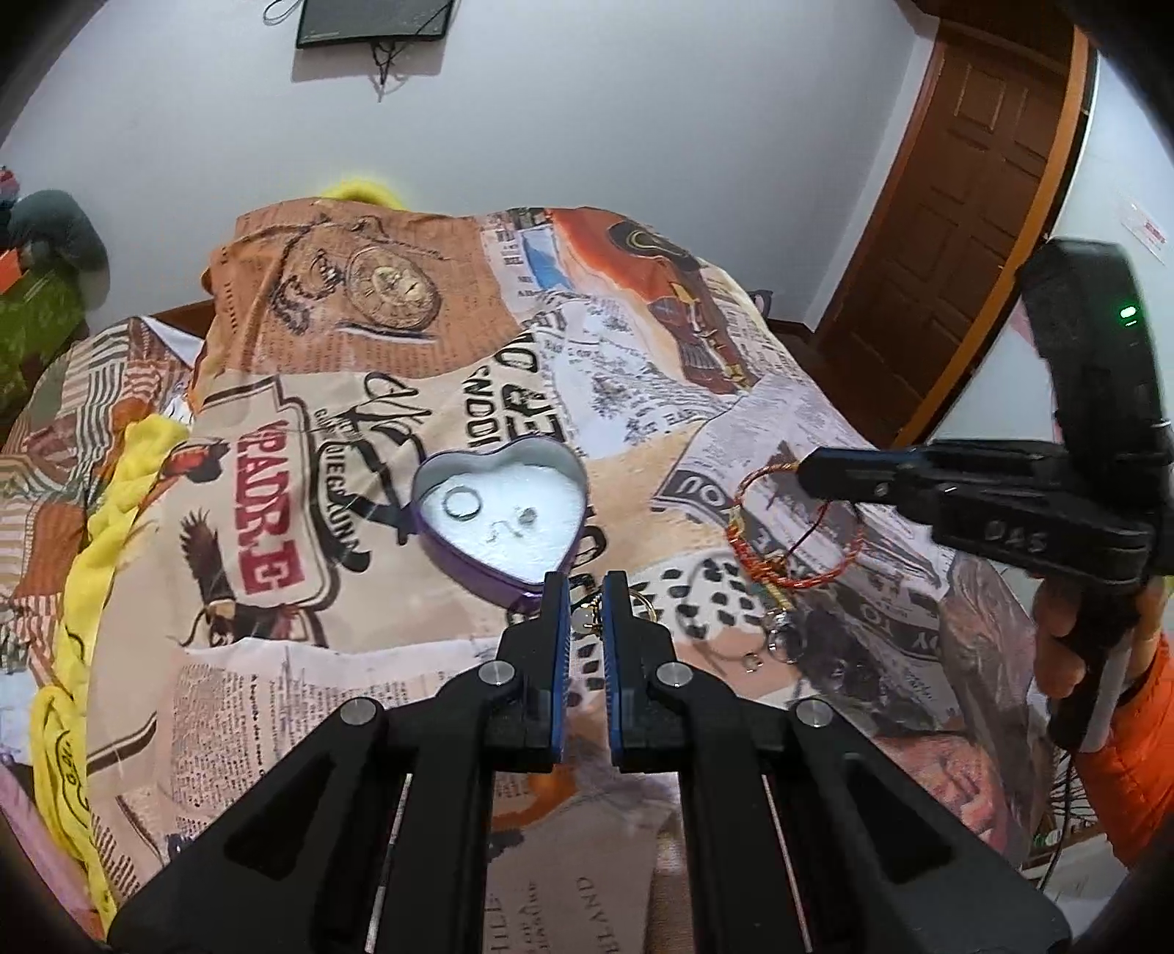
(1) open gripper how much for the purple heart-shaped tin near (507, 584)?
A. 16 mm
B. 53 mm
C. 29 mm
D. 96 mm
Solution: D.
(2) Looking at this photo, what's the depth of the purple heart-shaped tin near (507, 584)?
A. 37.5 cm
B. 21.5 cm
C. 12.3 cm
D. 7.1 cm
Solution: B.
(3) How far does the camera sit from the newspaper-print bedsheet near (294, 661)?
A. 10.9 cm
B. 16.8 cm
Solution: B.
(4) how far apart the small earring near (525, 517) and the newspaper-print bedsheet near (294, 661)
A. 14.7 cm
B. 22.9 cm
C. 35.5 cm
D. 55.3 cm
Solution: A.
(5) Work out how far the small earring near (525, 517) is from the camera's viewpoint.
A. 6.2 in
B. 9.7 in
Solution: B.
